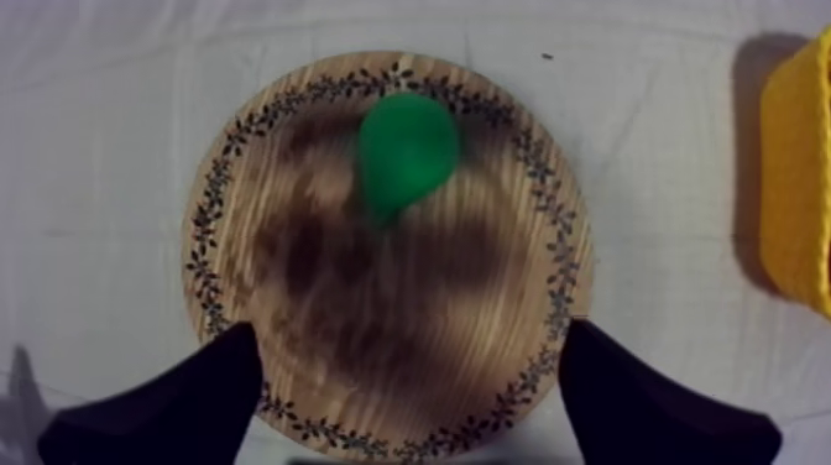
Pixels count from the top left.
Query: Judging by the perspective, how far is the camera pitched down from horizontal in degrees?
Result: Approx. 84 degrees
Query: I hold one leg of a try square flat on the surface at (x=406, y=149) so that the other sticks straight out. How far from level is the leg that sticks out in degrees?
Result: Approx. 75 degrees
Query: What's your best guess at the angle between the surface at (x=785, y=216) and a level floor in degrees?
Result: Approx. 77 degrees
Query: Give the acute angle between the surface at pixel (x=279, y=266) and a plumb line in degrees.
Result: Approx. 88 degrees
